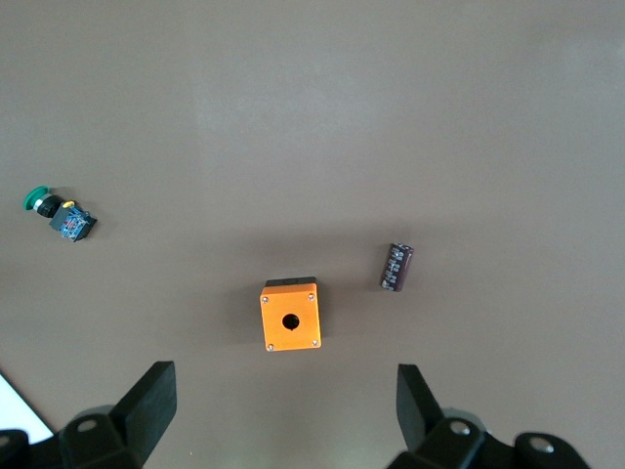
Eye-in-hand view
(1) From the jaws, how far left or right is the component seen at (289, 307), in metres?
Solution: left 0.019
(2) Along the line the hand is pointing, how far ahead of the fingertips does the component seen at (289, 307) lie, in metres? Number only.
Solution: 0.311
